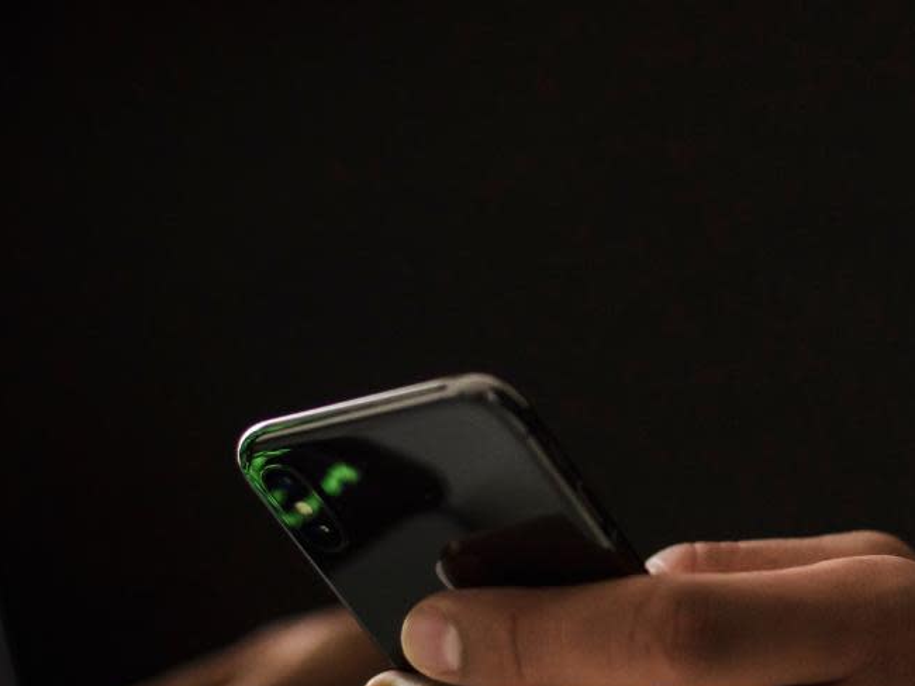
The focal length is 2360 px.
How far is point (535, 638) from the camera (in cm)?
46.6
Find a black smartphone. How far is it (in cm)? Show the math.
Pixel: (432, 500)
Endpoints: (240, 450), (642, 561)
Span in the image = √((642 - 240)² + (561 - 450)²) = 417 px
Real span ≈ 8.2 cm
Depth = focal length × real span / span in the image = 2360 × 8.2 / 417 = 46.4 cm
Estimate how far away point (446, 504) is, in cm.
46.4
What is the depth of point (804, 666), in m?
0.47
